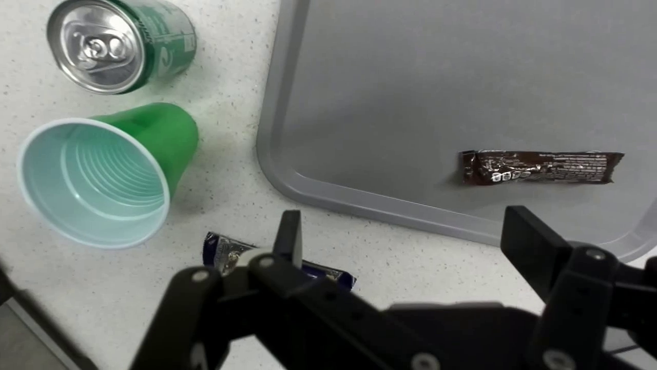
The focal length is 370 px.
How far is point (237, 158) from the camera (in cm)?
35.7
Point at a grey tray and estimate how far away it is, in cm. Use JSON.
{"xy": [411, 92], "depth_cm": 32.9}
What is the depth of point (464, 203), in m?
0.376
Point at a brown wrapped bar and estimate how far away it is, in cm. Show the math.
Pixel: (541, 168)
Opposite edges: (541, 152), (541, 181)
Apparent span = 181 - 152 = 29 px
Real span ≈ 2.7 cm
Distance = focal length * real span / apparent span = 370 * 2.7 / 29 = 34.4 cm
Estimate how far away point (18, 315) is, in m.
0.399
